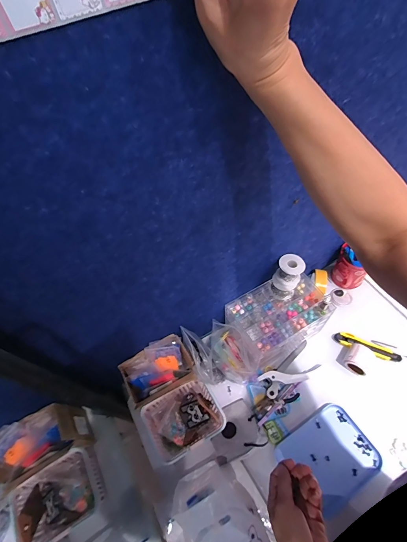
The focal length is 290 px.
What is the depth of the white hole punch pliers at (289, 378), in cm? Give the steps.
Edges: (257, 380), (306, 342)
Physical span parallel to the image plane: about 15.3 cm
Apparent span = sqrt((306 - 257)^2 + (380 - 342)^2) = 62 px
Distance = focal length * physical span / apparent span = 290 * 15.3 / 62 = 71.6 cm
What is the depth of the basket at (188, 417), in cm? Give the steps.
Edges: (151, 440), (217, 402)
Physical span parallel to the image plane: about 16.7 cm
Apparent span = sqrt((217 - 151)^2 + (440 - 402)^2) = 76 px
Distance = focal length * physical span / apparent span = 290 * 16.7 / 76 = 63.7 cm
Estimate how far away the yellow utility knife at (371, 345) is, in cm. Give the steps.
Edges: (333, 335), (402, 359)
Physical span parallel to the image plane: about 18.6 cm
Apparent span = sqrt((402 - 333)^2 + (359 - 335)^2) = 73 px
Distance = focal length * physical span / apparent span = 290 * 18.6 / 73 = 73.9 cm
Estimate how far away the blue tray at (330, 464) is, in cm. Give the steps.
Edges: (301, 424), (358, 492)
Physical span parallel to the image plane: about 19.0 cm
Apparent span = sqrt((358 - 301)^2 + (492 - 424)^2) = 89 px
Distance = focal length * physical span / apparent span = 290 * 19.0 / 89 = 61.9 cm
